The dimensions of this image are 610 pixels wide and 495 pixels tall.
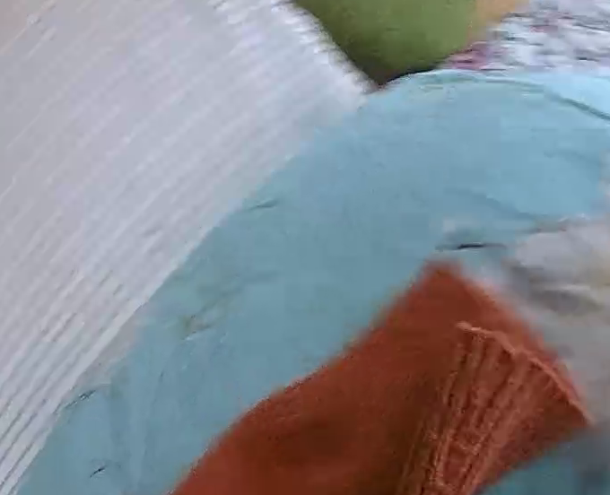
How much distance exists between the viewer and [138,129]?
0.344 m

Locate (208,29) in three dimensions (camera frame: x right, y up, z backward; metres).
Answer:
(-0.069, 0.150, -0.353)

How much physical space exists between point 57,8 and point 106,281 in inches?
7.72

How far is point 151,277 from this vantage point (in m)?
0.331

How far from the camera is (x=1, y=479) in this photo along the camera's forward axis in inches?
12.06

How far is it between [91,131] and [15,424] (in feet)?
0.629

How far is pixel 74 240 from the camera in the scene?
33.5 cm

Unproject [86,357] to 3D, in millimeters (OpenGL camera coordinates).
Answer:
(-136, -59, -319)

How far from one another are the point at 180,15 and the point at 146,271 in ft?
0.565

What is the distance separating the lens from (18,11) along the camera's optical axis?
328 mm

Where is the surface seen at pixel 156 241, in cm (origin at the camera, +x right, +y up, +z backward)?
(-9.2, 0.7, -33.8)

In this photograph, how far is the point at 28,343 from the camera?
1.075 ft

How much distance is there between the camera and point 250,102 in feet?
1.170

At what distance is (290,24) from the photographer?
14.31 inches

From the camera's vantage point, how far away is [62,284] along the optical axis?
333mm

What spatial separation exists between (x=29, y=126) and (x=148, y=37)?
0.094m

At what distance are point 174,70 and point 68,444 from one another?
0.768 feet
